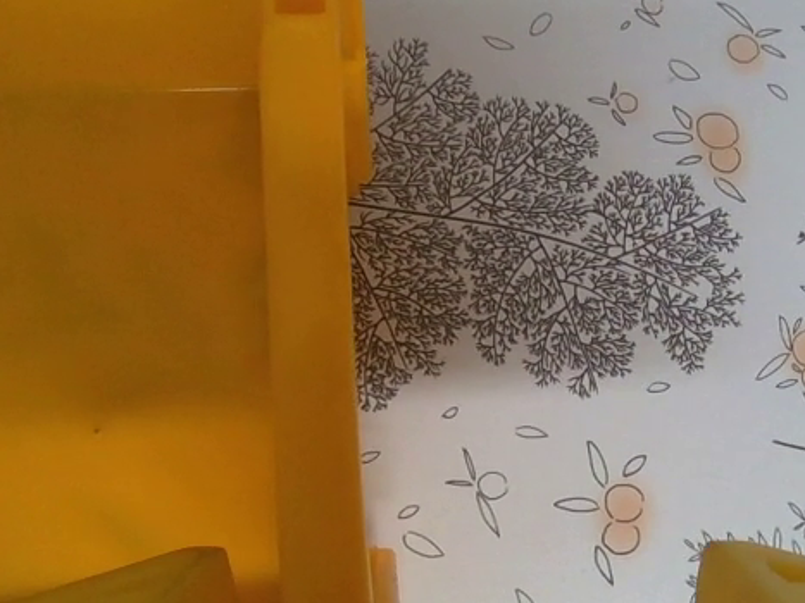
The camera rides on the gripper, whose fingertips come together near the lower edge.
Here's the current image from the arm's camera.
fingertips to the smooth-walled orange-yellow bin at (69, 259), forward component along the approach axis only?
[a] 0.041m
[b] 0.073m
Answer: b
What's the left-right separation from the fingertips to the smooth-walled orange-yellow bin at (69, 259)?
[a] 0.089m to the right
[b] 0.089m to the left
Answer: b
